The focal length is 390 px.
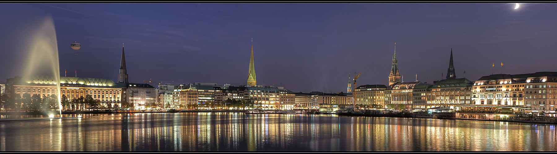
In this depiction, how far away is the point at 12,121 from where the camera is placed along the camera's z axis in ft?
261

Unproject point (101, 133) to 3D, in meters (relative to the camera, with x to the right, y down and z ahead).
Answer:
(-23.79, 7.54, 52.94)

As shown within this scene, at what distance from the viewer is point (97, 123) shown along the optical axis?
7525 cm

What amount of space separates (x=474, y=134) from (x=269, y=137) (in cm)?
2820

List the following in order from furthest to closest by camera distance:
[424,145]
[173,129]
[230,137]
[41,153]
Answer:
[173,129], [230,137], [424,145], [41,153]

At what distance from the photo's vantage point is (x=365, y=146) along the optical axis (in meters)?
40.3

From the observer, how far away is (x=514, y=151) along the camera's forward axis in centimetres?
3678

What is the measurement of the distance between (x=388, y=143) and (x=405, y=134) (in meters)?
13.4

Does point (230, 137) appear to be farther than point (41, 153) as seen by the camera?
Yes

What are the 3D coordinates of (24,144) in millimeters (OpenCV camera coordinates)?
(-25468, 6817, 39594)

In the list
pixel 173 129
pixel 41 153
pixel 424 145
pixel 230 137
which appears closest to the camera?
pixel 41 153

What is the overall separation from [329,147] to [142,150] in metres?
18.1

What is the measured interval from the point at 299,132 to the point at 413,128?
22228mm

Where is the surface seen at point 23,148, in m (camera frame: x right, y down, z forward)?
(-23.74, 6.68, 36.81)

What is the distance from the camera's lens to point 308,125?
76375 millimetres

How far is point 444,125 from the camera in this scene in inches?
3088

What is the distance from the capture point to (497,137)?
50812 mm

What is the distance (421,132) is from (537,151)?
2038cm

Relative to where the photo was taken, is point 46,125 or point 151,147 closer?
point 151,147

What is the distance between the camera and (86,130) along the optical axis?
56.6m

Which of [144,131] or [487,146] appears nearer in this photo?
[487,146]

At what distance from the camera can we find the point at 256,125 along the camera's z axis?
74438 millimetres

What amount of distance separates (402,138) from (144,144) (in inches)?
1194
